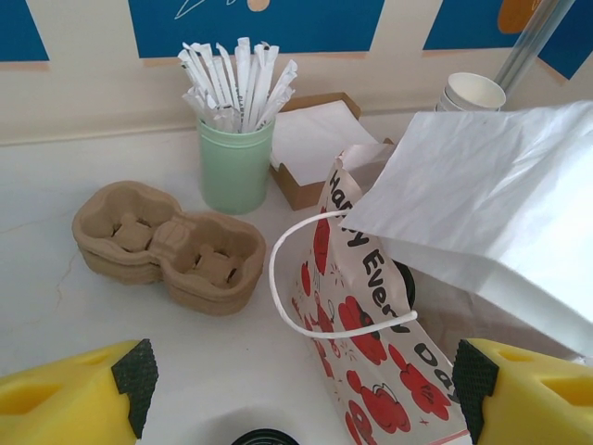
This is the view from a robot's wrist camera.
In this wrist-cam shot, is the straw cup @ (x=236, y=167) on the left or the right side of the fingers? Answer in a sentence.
The straw cup @ (x=236, y=167) lies to the gripper's left.
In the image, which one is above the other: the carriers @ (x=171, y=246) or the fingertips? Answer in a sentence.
The carriers @ (x=171, y=246) appears above the fingertips in the image.
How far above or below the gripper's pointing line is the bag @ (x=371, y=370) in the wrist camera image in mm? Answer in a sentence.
Measured in the wrist cam image, the bag @ (x=371, y=370)'s vertical distance from the end effector's aim line is 166 millimeters down.
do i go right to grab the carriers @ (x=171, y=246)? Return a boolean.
False
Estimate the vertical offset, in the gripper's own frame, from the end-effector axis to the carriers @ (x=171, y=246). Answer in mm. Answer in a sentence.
In gripper coordinates, the vertical correction needed to align with the carriers @ (x=171, y=246) is 128 millimeters down.
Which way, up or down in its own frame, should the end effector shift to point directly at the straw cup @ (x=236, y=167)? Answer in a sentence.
For pointing at the straw cup @ (x=236, y=167), the required vertical shift in the gripper's own frame is down.
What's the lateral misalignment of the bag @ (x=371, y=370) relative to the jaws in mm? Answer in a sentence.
For the fingers to line up with the bag @ (x=371, y=370), the hand should shift 58 millimeters right.
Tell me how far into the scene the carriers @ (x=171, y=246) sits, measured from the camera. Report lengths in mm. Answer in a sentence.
The camera sees the carriers @ (x=171, y=246) at a depth of 406 millimeters.
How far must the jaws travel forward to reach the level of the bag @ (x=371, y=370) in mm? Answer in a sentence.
The forward offset of the bag @ (x=371, y=370) from the gripper's fingertips along the gripper's axis is 146 millimeters.
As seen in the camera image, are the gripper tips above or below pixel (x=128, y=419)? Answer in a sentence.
The gripper tips appear above pixel (x=128, y=419) in the camera image.
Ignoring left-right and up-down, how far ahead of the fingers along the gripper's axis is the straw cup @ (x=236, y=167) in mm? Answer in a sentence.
In the gripper's forward direction, the gap from the tips to the straw cup @ (x=236, y=167) measures 404 millimeters.
